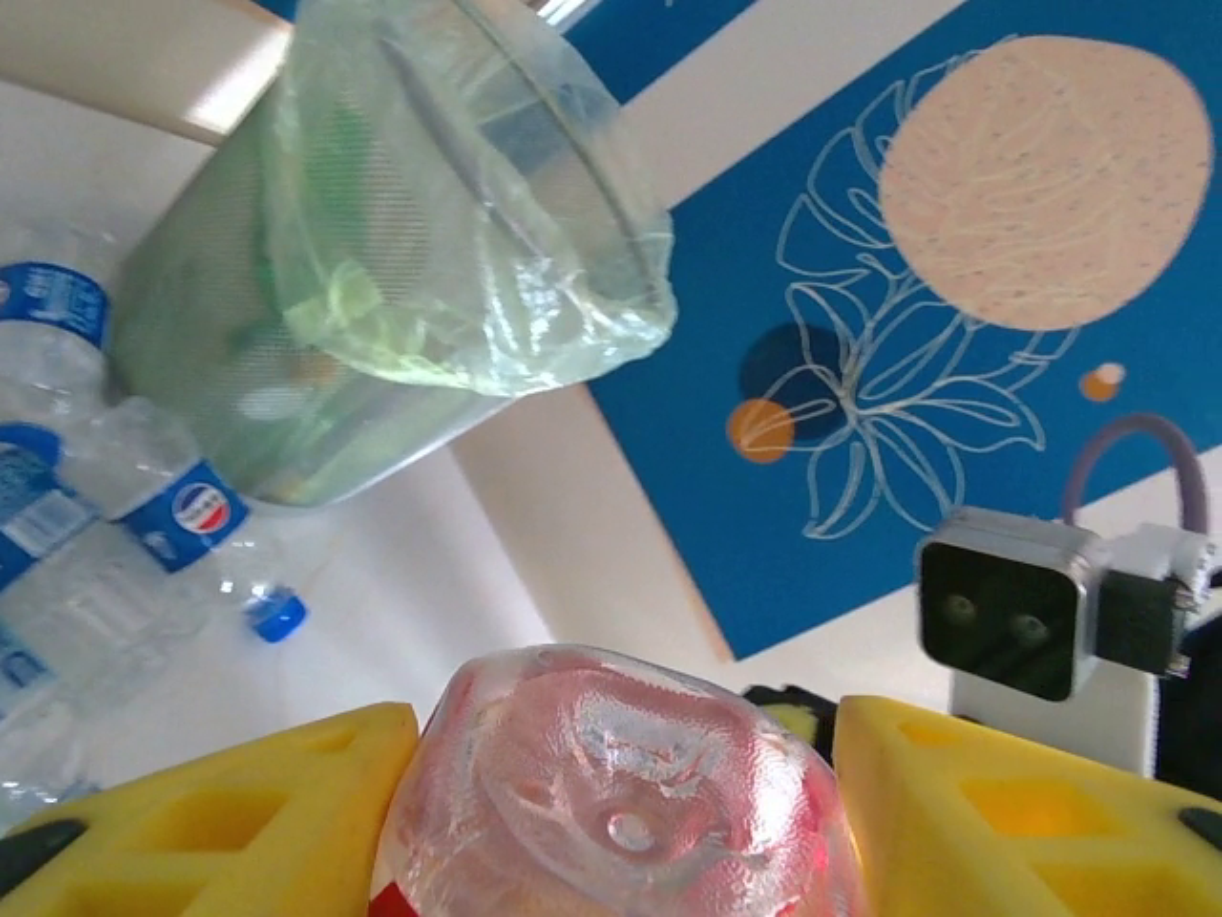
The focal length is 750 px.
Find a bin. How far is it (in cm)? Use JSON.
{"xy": [382, 287], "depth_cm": 36.4}
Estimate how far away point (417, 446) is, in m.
0.489
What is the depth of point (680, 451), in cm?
74.2
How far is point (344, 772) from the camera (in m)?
0.072
